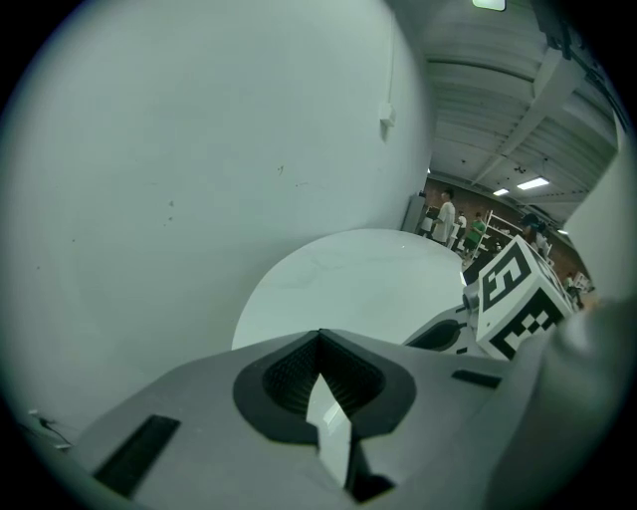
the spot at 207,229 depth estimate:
10.5 in
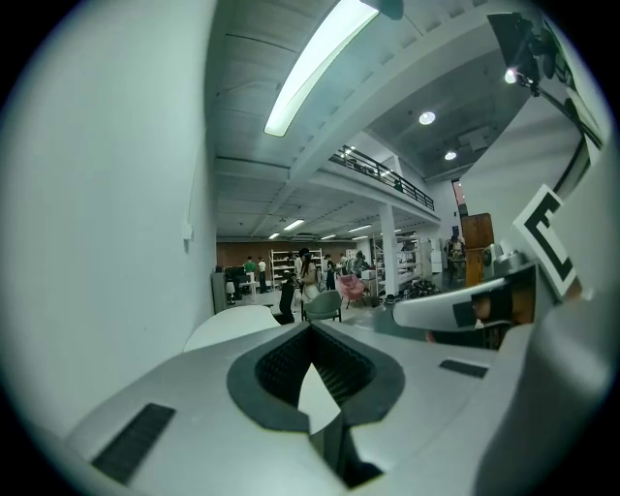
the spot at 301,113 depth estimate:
44.5 in
